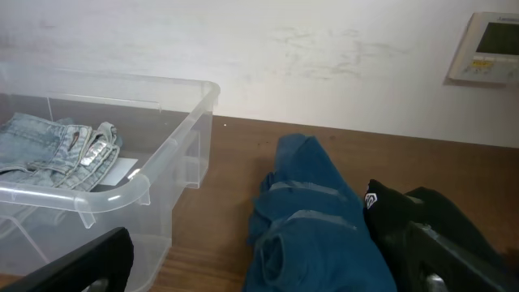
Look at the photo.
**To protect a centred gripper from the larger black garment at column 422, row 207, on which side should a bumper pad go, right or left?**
Right

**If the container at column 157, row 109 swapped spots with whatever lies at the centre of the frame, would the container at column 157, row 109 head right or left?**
Right

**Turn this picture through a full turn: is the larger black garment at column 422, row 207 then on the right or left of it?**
Right

